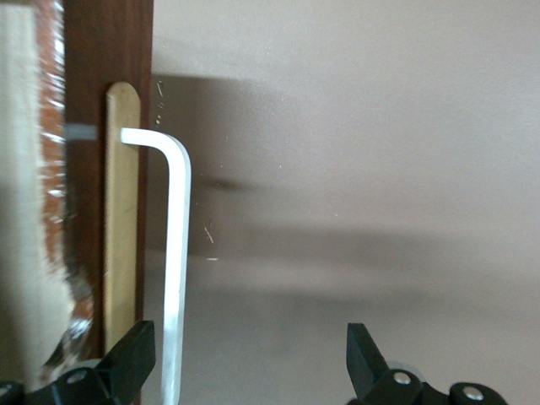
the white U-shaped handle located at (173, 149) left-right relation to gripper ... left
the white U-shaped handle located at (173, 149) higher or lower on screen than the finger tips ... higher
